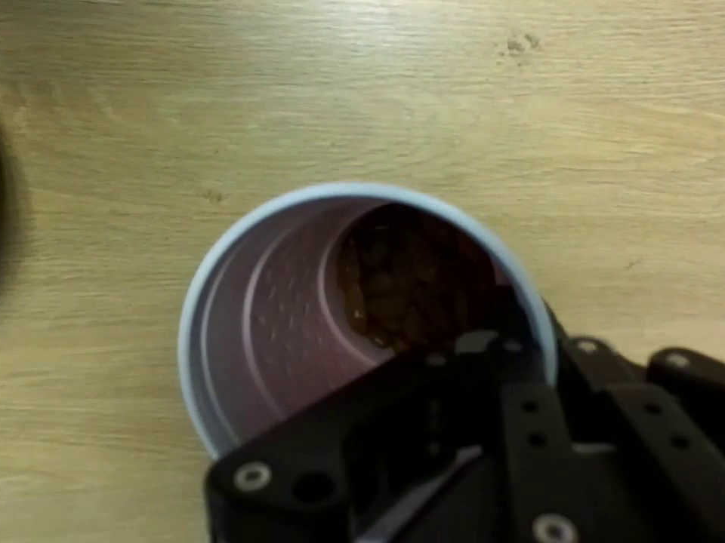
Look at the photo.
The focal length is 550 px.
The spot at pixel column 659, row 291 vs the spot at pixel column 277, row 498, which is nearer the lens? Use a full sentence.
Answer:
The spot at pixel column 277, row 498 is closer to the camera.
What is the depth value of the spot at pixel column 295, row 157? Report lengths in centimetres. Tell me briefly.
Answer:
It's 30.1 centimeters away.
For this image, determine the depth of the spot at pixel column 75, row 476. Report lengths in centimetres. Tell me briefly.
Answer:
Maybe 35.5 centimeters.
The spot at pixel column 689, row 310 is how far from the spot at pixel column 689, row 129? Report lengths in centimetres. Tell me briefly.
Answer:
11.4 centimeters or so.
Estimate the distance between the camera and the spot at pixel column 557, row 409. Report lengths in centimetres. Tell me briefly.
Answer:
9.5 centimeters.
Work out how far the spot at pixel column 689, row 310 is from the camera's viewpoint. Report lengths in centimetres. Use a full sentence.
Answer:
The camera is 34.1 centimeters from the spot at pixel column 689, row 310.
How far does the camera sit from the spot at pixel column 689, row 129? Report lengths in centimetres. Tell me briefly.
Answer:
Around 30.6 centimeters.
